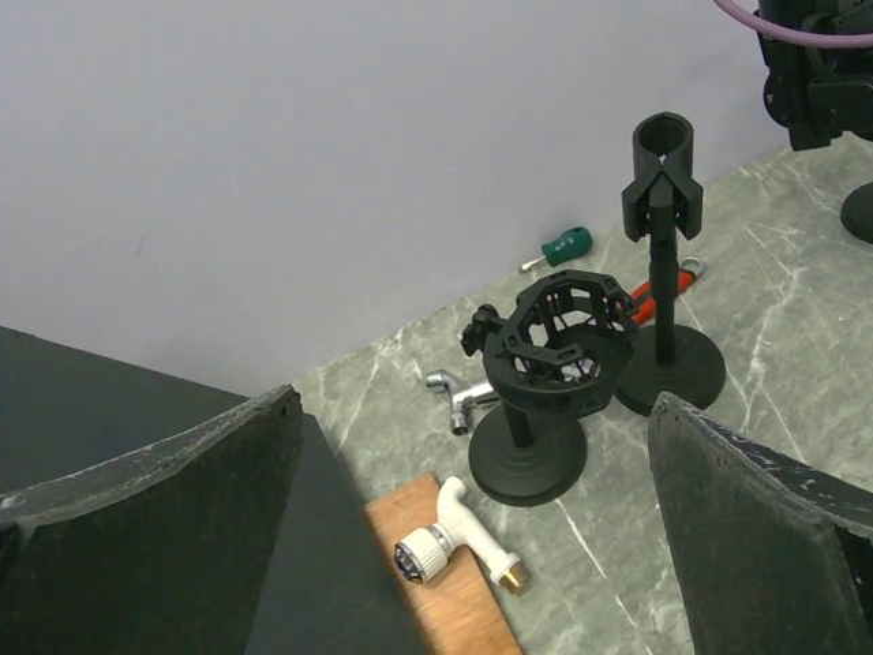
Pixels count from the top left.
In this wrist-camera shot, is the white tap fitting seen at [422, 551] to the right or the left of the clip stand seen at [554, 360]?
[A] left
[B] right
[A] left
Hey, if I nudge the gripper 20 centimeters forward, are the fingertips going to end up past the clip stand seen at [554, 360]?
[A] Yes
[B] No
[A] Yes
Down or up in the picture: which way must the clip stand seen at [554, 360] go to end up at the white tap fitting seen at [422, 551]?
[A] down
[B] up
[A] down
